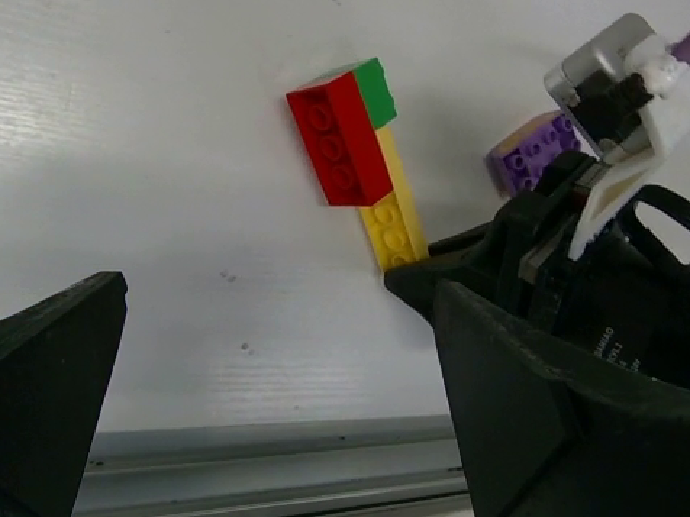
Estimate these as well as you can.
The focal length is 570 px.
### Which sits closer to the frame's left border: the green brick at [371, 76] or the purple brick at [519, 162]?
the green brick

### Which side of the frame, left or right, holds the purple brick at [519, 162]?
right

